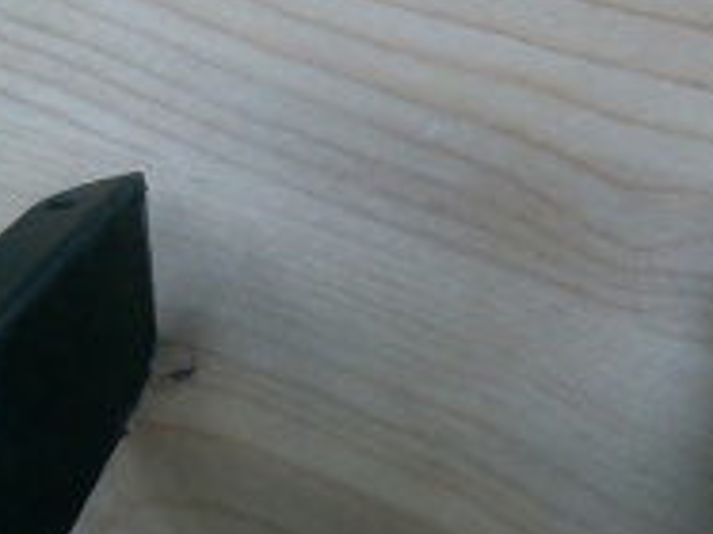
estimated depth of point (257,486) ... 0.097 meters
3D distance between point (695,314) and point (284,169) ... 0.056 meters
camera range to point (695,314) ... 0.102 meters
